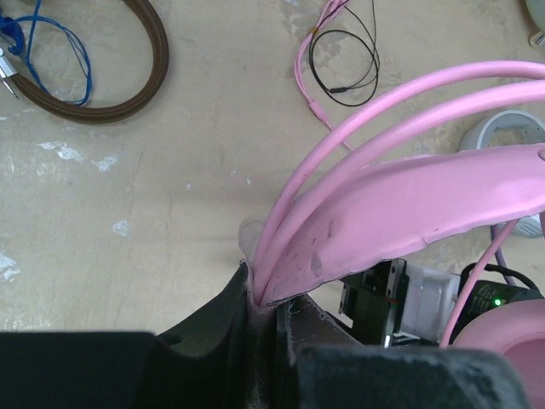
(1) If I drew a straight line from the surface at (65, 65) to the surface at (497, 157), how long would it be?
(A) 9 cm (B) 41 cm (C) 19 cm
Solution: B
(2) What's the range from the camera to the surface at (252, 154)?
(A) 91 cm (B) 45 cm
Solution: B
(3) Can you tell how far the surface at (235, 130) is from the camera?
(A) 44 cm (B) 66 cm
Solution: A
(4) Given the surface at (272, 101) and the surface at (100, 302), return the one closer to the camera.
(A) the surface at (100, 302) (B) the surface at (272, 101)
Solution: A
